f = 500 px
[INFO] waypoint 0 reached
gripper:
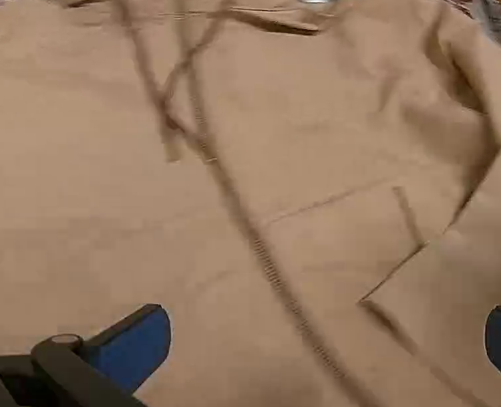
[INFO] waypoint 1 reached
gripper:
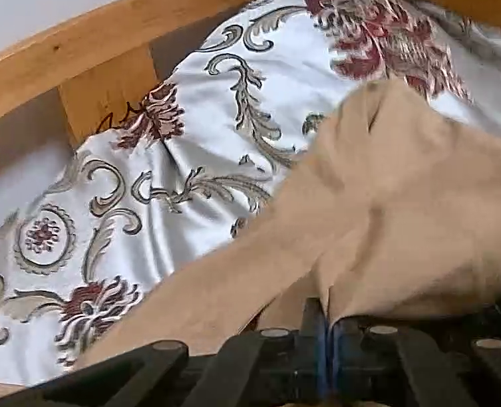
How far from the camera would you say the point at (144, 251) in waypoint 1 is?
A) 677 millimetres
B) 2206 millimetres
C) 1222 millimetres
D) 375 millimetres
D
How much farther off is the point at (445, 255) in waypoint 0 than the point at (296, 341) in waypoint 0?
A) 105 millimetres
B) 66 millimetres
B
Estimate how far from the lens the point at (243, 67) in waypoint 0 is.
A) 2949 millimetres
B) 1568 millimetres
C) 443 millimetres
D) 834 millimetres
C
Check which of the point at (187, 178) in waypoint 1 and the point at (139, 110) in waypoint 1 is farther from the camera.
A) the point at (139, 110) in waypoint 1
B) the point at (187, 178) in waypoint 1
A
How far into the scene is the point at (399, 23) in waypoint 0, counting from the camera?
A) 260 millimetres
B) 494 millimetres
B
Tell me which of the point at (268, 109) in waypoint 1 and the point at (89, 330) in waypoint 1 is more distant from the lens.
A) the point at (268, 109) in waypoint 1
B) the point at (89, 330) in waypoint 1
A
